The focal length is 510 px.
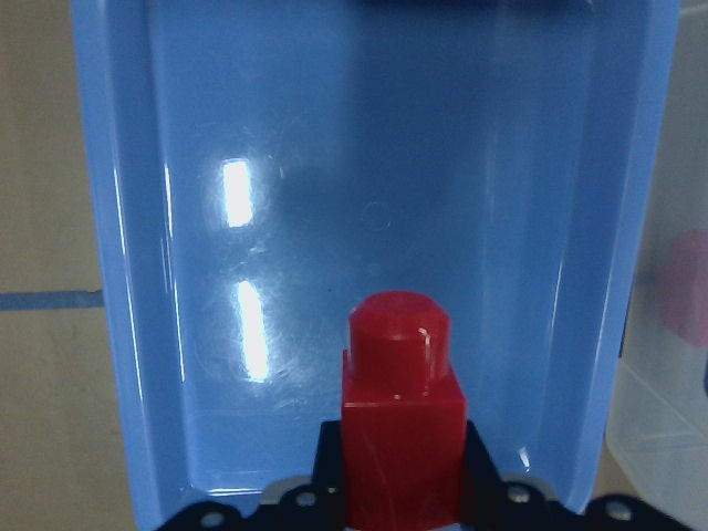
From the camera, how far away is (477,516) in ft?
0.391

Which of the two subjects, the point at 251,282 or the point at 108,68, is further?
the point at 251,282

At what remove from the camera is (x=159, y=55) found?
0.779 feet

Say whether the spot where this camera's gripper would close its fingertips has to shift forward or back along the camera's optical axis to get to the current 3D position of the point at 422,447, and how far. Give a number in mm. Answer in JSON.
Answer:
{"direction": "back", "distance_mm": 33}

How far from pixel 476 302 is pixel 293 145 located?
132 mm

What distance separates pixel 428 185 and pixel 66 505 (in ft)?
0.922

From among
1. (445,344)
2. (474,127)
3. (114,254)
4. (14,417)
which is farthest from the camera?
(14,417)

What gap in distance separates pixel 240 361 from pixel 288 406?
3.9cm

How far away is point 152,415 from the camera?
26.5 centimetres

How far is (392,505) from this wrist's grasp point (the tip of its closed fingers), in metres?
0.031

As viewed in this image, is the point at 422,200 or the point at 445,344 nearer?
the point at 445,344

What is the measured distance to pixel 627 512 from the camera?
10.2 cm

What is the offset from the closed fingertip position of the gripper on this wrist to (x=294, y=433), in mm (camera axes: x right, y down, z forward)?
(-49, 40, 143)

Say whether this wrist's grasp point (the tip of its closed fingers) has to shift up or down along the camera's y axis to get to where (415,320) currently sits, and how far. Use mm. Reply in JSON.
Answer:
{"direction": "up", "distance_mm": 44}

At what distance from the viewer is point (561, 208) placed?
278mm

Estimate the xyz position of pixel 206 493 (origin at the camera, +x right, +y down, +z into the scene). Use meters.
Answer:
(-0.090, 0.135, 0.306)

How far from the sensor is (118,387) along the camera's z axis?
0.830 ft

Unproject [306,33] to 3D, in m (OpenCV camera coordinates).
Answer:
(-0.023, -0.110, 0.241)

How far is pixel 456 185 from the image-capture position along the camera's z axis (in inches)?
10.59

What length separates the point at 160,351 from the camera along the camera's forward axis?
26.7 centimetres

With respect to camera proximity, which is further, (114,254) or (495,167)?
(495,167)

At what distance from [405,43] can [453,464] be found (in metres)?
0.196

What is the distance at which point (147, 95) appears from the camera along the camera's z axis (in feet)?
0.779

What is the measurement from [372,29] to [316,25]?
0.086 feet

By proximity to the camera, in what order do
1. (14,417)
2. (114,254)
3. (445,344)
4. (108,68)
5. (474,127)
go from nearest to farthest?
(445,344) < (108,68) < (114,254) < (474,127) < (14,417)

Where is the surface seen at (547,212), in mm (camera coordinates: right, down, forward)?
(103, -30, 278)

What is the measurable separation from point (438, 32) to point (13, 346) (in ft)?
0.891
